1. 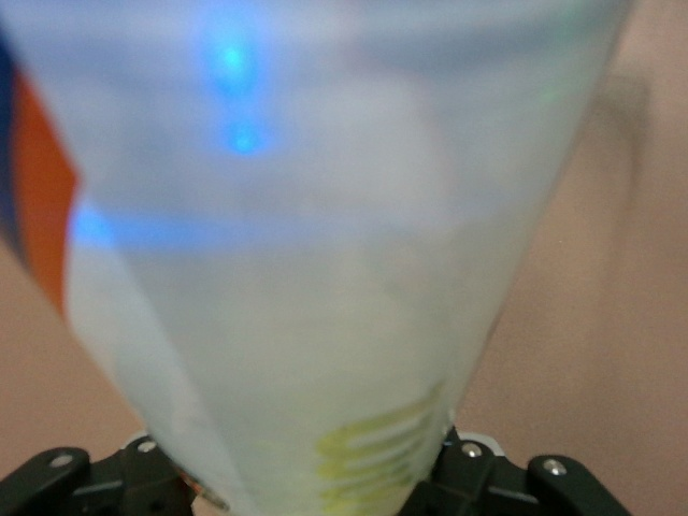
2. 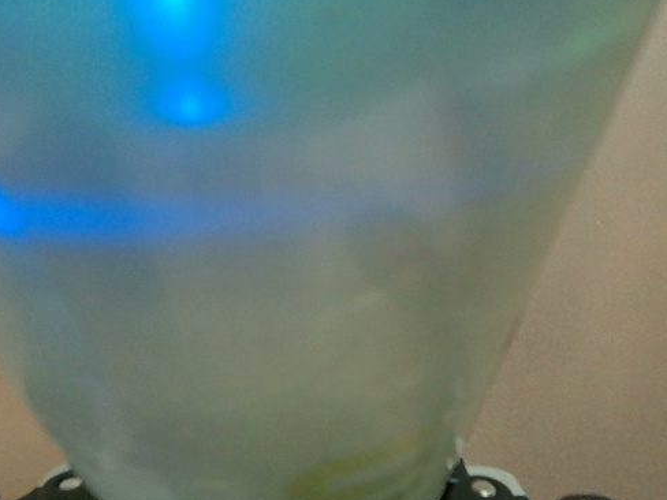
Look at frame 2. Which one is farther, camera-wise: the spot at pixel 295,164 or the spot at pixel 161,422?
spot at pixel 295,164
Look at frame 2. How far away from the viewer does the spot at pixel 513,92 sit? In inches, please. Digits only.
9.0
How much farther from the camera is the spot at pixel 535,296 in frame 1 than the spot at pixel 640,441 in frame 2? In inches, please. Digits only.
1.9
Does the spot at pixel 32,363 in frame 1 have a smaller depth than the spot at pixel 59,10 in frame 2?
No
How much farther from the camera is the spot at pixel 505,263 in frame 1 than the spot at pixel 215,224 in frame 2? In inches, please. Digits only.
4.0
